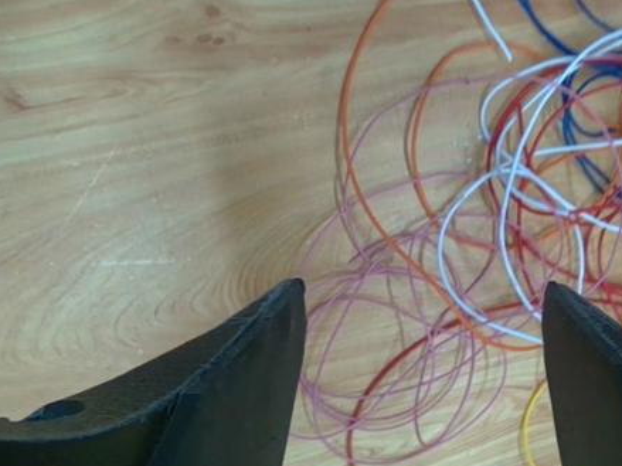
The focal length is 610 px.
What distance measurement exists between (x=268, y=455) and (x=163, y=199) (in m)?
0.16

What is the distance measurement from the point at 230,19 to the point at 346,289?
0.396 ft

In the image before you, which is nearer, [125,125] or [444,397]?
[125,125]

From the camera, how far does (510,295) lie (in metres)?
0.28

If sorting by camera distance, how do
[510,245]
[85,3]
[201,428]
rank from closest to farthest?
[201,428] → [85,3] → [510,245]

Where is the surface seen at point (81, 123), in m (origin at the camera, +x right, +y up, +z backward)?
(-0.085, 0.041, -0.249)

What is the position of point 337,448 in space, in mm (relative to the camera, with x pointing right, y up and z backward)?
(13, -97, -280)

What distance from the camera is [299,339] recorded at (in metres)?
0.14

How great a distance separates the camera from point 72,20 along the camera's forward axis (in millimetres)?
244

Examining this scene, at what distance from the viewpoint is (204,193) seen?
0.26 meters

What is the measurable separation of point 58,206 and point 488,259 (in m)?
0.18

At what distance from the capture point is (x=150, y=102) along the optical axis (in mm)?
250

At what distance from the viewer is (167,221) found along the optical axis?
0.26 metres

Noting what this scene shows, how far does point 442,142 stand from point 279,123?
0.07 meters

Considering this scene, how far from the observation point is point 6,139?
24.7cm

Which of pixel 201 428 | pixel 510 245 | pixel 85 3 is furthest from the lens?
pixel 510 245

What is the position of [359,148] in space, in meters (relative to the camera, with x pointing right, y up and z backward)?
(0.021, 0.036, -0.262)

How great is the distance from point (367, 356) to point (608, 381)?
0.19m

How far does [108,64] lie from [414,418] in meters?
0.20

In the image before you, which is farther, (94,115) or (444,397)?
(444,397)

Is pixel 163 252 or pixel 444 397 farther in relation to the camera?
pixel 444 397

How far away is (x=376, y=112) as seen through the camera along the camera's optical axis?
26.1 centimetres

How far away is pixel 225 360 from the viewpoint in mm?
98
